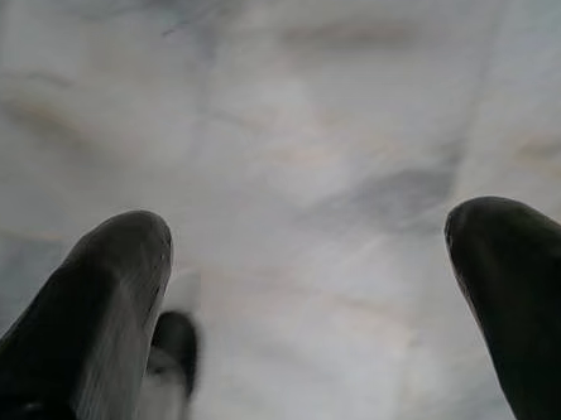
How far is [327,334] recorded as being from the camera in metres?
0.62

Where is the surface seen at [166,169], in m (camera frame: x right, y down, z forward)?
(-0.143, -0.050, 0.625)

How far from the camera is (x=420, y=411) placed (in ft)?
2.04

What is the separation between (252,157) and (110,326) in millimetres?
566

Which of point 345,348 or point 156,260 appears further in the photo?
point 345,348

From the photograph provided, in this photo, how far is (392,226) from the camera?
62.7 cm

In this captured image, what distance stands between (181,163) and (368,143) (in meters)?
0.23

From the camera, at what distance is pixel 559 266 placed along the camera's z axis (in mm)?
74

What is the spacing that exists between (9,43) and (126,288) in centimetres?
67.8

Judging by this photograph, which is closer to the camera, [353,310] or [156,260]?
[156,260]

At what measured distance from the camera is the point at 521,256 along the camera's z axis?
0.08 metres

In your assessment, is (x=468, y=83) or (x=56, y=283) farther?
(x=468, y=83)

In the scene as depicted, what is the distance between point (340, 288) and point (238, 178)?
7.24 inches

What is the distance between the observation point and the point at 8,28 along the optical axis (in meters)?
0.63

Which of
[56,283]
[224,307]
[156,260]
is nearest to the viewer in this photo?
[56,283]

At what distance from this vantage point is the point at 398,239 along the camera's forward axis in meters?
0.63

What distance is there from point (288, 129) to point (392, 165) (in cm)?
13.2

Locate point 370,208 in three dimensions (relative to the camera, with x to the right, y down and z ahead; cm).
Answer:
(10.8, -0.1, 62.7)

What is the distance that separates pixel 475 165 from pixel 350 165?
14.9 cm

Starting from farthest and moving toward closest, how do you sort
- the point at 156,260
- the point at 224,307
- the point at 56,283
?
the point at 224,307
the point at 156,260
the point at 56,283

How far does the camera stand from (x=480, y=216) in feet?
0.32

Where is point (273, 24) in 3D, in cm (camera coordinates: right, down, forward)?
(-1.0, -22.4, 62.8)

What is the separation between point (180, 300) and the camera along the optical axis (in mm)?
618
